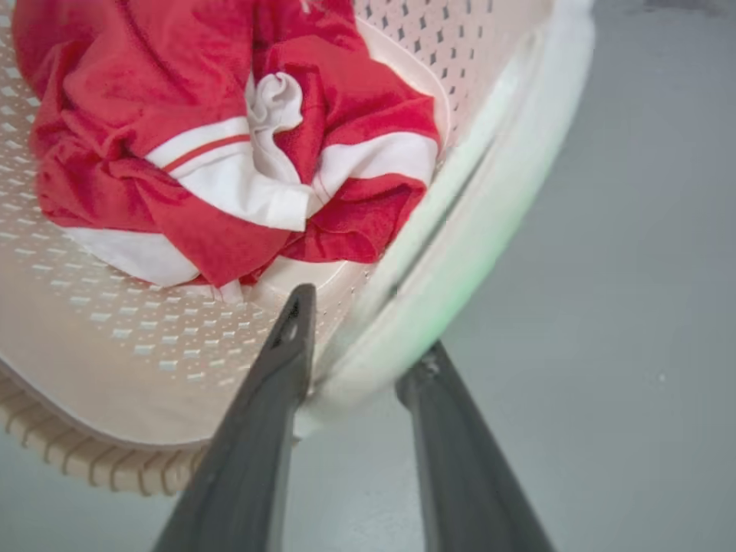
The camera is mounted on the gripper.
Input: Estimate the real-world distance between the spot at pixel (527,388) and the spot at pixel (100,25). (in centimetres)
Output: 35.2
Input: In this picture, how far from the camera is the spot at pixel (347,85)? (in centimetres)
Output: 22.9
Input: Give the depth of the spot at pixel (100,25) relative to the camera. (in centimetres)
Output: 20.6
